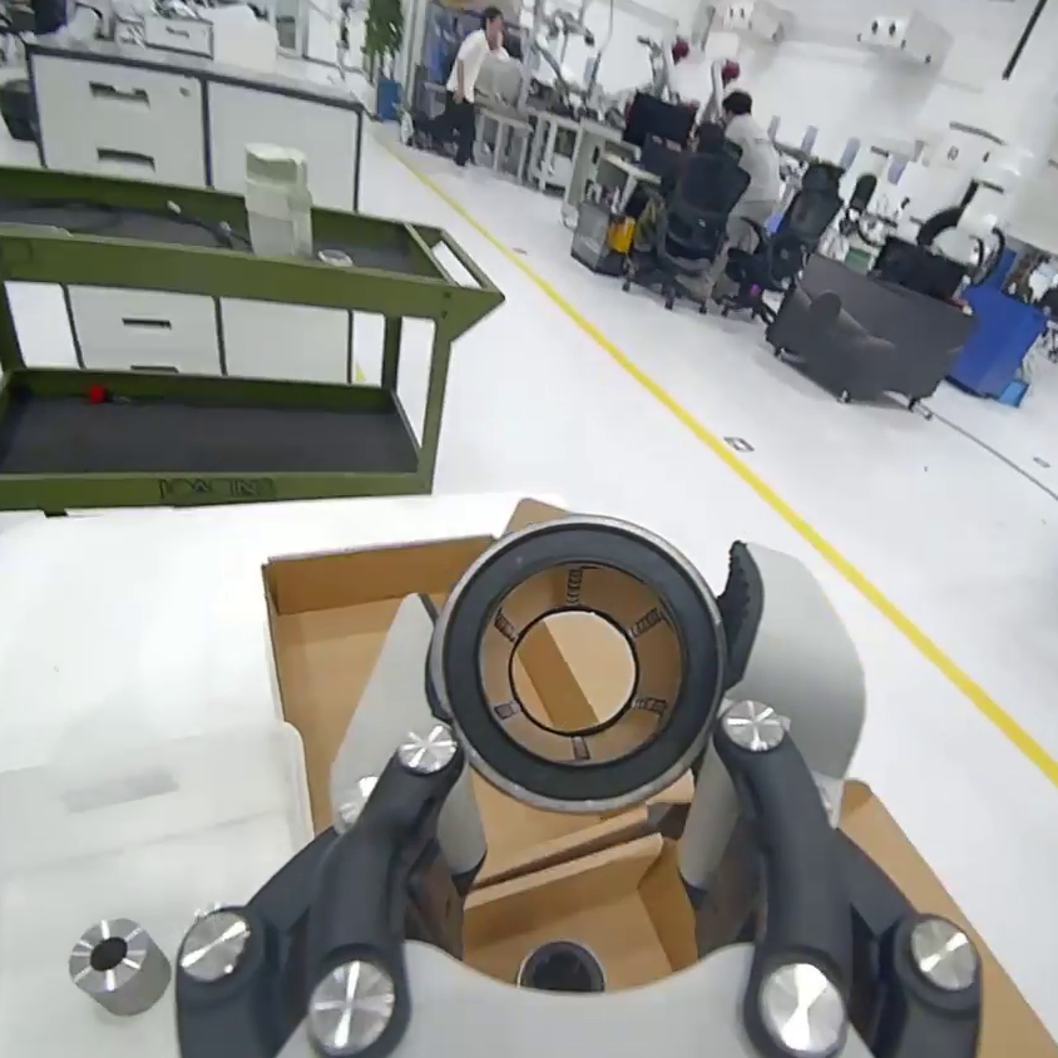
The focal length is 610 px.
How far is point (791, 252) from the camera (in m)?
4.263
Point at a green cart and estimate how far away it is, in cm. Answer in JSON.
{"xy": [208, 435], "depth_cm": 103.7}
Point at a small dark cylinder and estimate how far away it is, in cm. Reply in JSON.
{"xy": [562, 969], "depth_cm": 34.1}
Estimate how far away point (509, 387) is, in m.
2.401
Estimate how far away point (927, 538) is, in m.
2.509
